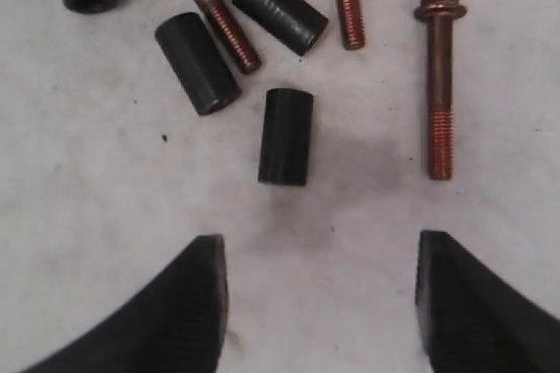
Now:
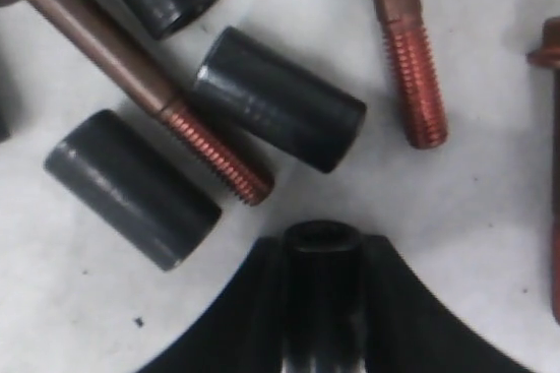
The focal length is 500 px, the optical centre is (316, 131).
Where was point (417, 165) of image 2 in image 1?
[350, 68]
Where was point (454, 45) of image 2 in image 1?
[376, 5]
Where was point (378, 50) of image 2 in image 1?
[334, 0]
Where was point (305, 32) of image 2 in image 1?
out of view
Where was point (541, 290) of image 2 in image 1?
[420, 159]
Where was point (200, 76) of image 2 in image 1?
out of view
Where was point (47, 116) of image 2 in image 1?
[138, 2]
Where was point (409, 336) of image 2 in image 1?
on the gripper
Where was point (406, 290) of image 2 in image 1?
on the gripper
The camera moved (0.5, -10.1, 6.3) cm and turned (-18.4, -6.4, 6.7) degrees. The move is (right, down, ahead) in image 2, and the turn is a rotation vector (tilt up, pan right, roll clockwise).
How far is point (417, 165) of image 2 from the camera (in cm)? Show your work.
Match in image 1: (350, 68)
Lens distortion: small
Without the rotation = (350, 68) rotated by (18.4, 6.4, -6.7) degrees = (395, -118)
Disparity in y = -118 − 165 = -283 px
Pixels from centre = -118 − 131 = -249 px
Depth = (focal length × move down − pixels from centre × move ahead) / disparity = (500 × (-10.1) − (-249) × 6.3) / (-283) = (-5050 − (-1568.7)) / (-283) = -3481.3 / (-283) = 12.3 cm
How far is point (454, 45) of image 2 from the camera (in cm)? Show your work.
Match in image 1: (376, 5)
Lens distortion: small
Without the rotation = (376, 5) rotated by (18.4, 6.4, -6.7) degrees = (419, -204)
Disparity in y = -204 − 45 = -249 px
Pixels from centre = -204 − 131 = -335 px
Depth = (focal length × move down − pixels from centre × move ahead) / disparity = (500 × (-10.1) − (-335) × 6.3) / (-249) = (-5050 − (-2110.5)) / (-249) = -2939.5 / (-249) = 11.8 cm
